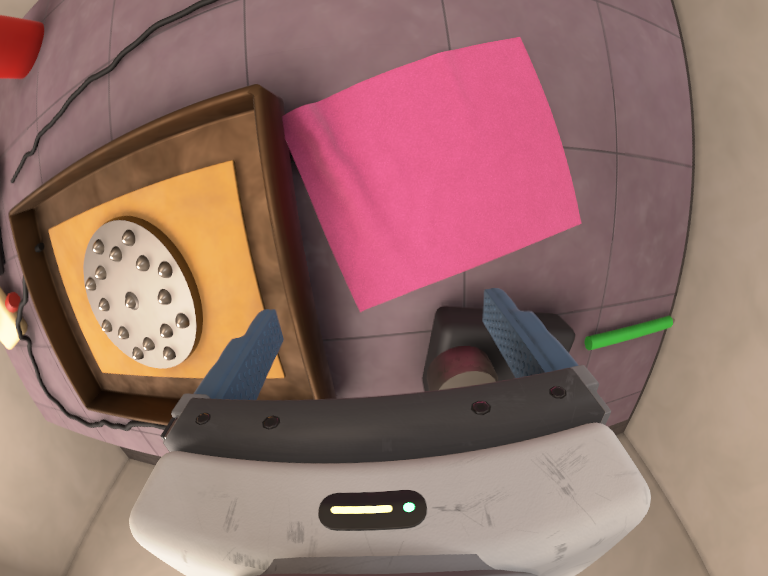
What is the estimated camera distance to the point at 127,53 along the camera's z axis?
22.3 centimetres

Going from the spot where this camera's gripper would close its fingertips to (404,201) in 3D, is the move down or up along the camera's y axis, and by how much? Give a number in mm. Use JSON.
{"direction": "up", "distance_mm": 107}

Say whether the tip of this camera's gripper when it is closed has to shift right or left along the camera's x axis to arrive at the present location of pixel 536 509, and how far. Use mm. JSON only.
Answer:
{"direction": "right", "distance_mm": 28}

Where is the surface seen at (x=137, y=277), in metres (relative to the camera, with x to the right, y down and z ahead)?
(-0.320, -0.014, 0.315)

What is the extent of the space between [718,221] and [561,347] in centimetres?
172.8

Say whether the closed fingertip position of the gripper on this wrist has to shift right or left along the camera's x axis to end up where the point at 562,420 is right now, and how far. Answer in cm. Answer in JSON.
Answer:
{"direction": "right", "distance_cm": 4.2}

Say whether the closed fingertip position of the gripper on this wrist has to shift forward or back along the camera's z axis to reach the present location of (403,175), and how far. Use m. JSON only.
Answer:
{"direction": "forward", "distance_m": 0.147}

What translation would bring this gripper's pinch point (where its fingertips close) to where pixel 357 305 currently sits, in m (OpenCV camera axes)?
(-0.029, 0.006, 0.203)

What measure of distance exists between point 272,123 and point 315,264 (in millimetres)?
164

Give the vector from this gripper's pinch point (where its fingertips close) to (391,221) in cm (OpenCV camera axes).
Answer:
(1.0, -8.7, 16.7)

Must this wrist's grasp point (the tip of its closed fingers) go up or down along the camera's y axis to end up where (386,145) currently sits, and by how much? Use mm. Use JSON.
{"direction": "up", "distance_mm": 162}

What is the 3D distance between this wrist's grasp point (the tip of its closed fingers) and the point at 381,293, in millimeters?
200

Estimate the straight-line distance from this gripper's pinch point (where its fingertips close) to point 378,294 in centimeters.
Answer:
20.1

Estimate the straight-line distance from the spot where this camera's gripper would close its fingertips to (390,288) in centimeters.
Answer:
19.8

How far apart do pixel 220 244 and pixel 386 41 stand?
0.288 m

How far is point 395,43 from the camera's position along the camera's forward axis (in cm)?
25.5

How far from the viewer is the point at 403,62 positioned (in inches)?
10.39

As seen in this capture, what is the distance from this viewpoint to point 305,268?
0.337m

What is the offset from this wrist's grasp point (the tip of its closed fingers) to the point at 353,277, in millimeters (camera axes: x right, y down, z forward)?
(-33, -27, 192)

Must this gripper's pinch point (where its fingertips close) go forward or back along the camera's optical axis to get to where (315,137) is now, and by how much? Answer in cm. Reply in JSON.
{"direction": "forward", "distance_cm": 11.7}
